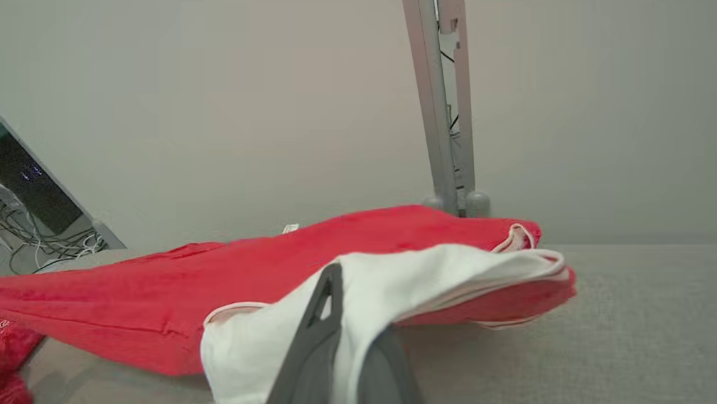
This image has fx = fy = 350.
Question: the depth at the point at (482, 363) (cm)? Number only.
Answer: 23.7

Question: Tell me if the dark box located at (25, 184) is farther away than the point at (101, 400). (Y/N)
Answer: Y

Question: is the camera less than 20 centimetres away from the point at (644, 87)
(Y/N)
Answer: N

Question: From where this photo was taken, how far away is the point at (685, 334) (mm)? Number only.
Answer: 227

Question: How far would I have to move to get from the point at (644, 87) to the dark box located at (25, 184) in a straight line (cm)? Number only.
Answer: 200.2

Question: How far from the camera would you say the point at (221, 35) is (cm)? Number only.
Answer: 50.5

